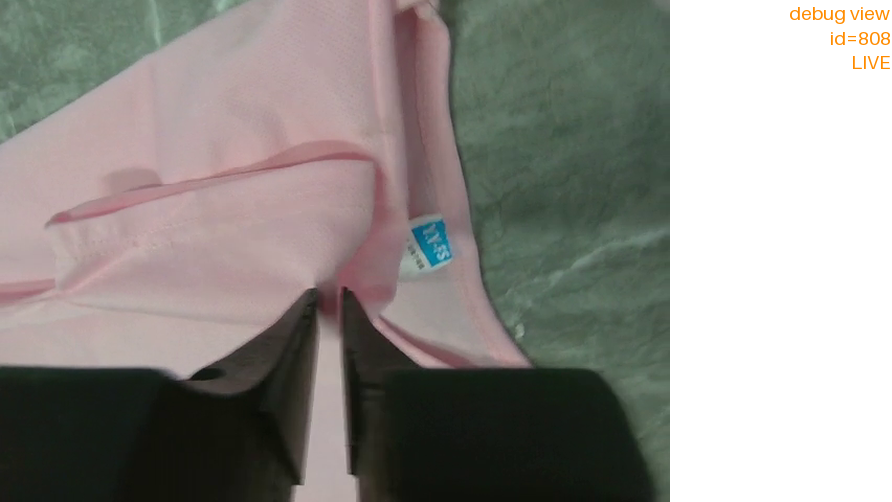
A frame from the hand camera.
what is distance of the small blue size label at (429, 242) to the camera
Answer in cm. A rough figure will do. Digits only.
18
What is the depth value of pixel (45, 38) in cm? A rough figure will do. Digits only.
19
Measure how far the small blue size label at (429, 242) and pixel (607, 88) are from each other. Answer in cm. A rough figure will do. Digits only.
8
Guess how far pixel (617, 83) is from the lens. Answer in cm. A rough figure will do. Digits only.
14
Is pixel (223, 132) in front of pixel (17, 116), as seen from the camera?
Yes.
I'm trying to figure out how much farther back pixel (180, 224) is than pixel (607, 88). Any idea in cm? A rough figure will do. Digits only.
5
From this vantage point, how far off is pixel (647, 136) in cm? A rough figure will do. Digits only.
15
